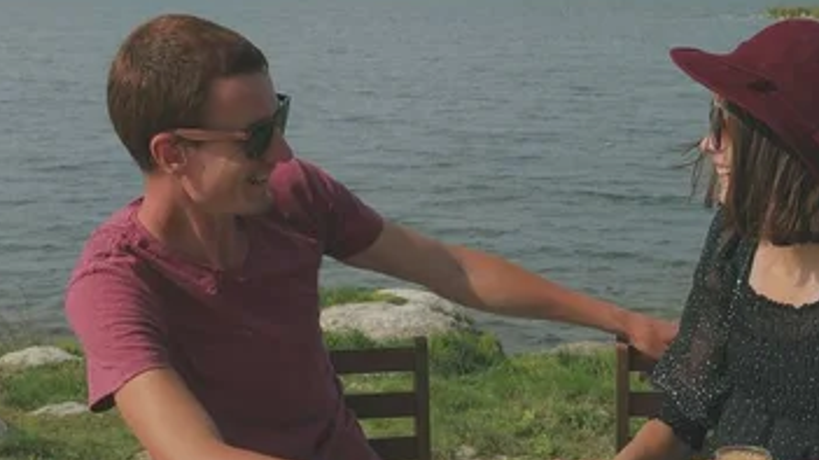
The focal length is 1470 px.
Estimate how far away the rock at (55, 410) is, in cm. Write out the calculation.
Edge pixels: (29, 413), (87, 407)
Physical size ≈ 36.4 cm
Size in the image = √((87 − 29)² + (413 − 407)²) = 58 px
Depth = focal length × physical size / size in the image = 1470 × 36.4 / 58 = 922.6 cm
